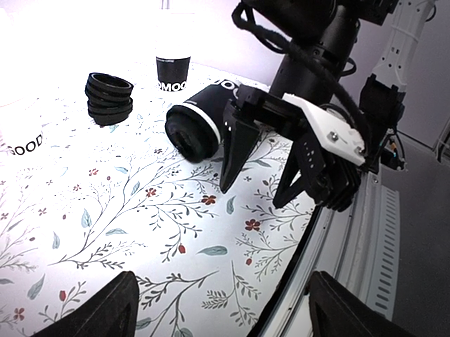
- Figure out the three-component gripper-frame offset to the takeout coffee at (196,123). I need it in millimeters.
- left by 35 mm, up by 4 mm, forward by 234 mm
